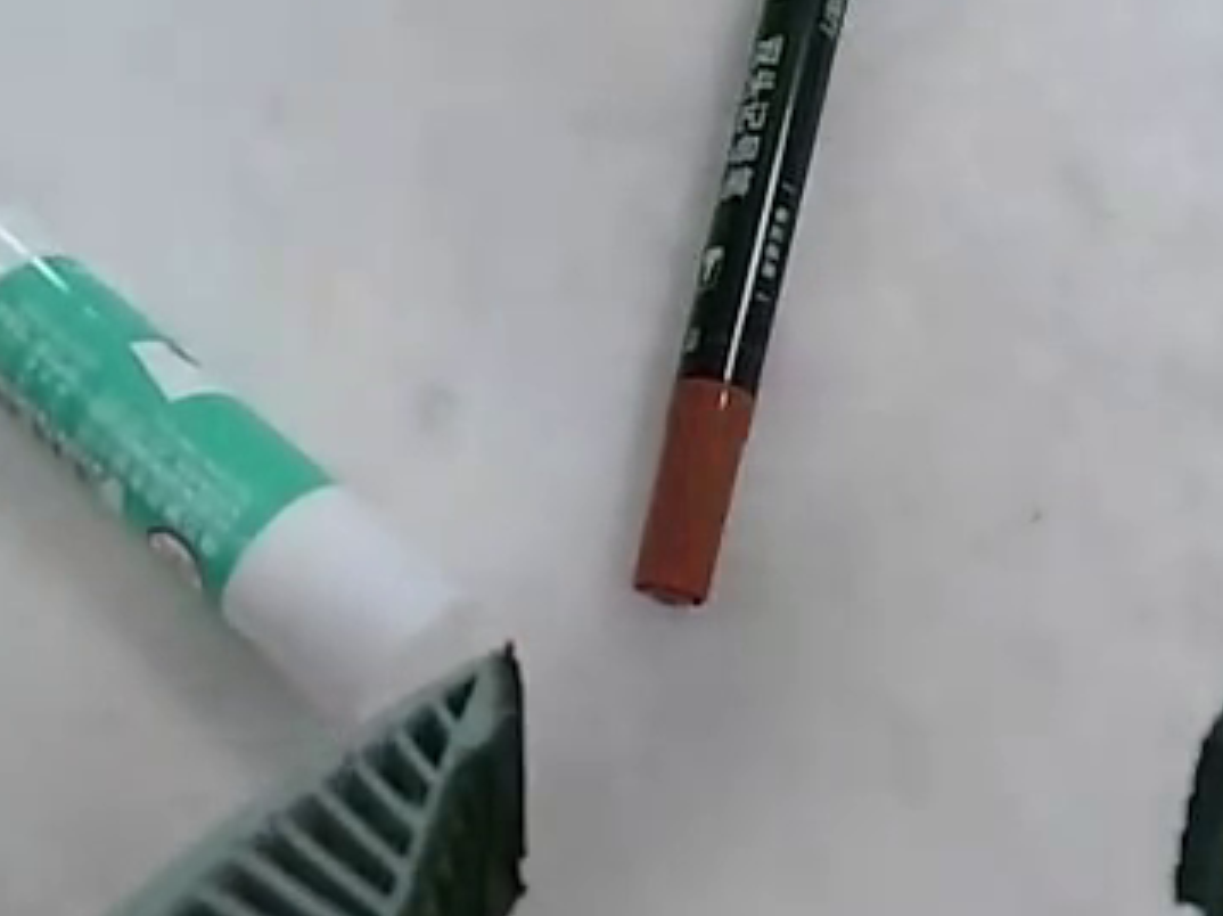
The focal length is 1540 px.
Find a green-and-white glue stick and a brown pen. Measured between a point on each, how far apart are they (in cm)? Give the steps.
Green-and-white glue stick: at (169, 476), depth ≈ 16.8 cm
Brown pen: at (773, 141), depth ≈ 18.6 cm
Difference in the image plane ≈ 7.8 cm
Depth difference = 18.6 − 16.8 = 1.8 cm
Straight-line distance = √(difference in the image plane² + depth difference²) = √(7.8² + 1.8²) = 8.0 cm
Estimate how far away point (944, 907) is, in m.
0.158
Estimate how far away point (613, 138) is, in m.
0.199
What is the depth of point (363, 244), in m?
0.196
